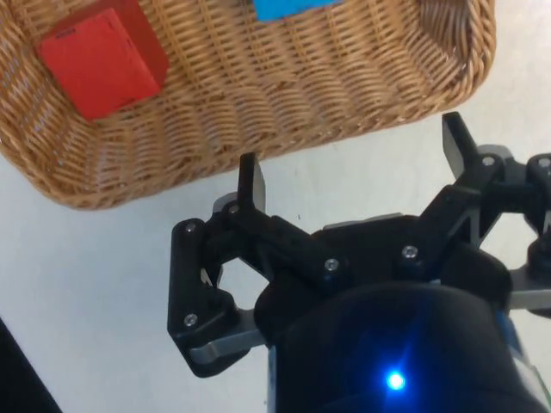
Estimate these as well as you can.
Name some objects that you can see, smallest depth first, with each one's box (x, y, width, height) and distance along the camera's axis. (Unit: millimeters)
red box: [38, 0, 131, 120], 283 mm
wicker basket: [0, 0, 495, 209], 353 mm

